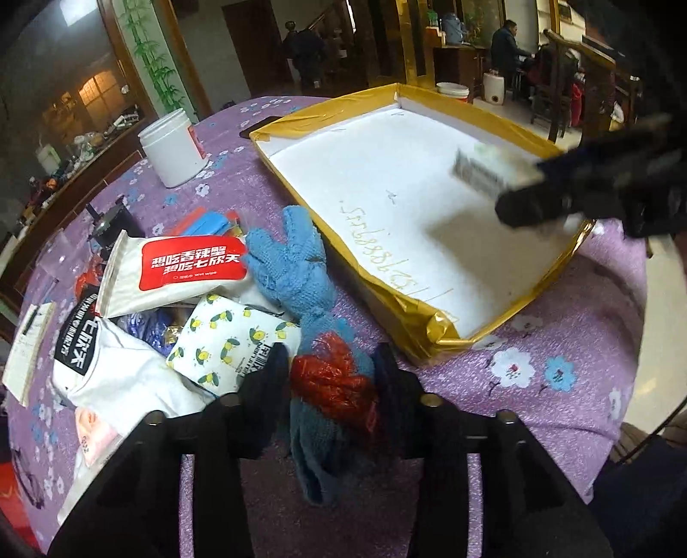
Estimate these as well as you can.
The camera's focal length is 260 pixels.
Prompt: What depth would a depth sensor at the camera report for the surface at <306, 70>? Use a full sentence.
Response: The picture puts the surface at <306, 70> at a depth of 244.2 cm.

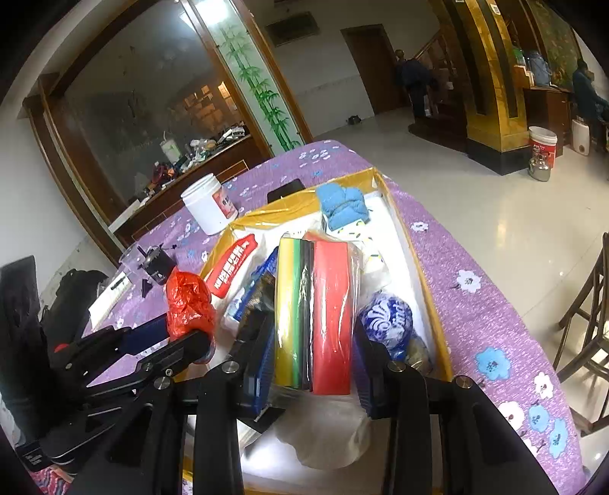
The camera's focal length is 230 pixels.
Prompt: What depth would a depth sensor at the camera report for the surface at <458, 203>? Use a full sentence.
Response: The picture puts the surface at <458, 203> at a depth of 133.0 cm.

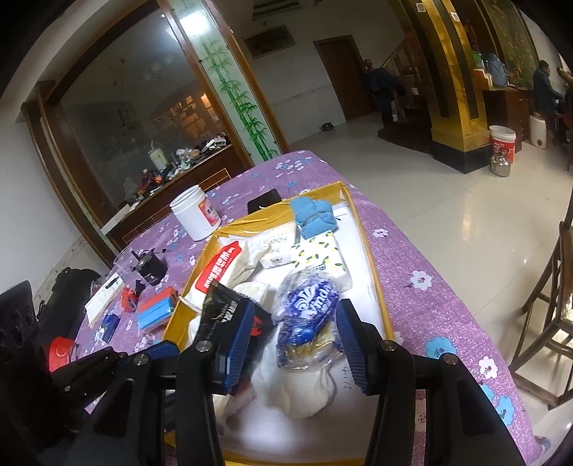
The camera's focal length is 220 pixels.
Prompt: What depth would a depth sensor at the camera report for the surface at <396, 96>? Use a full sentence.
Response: The picture puts the surface at <396, 96> at a depth of 233.4 cm.

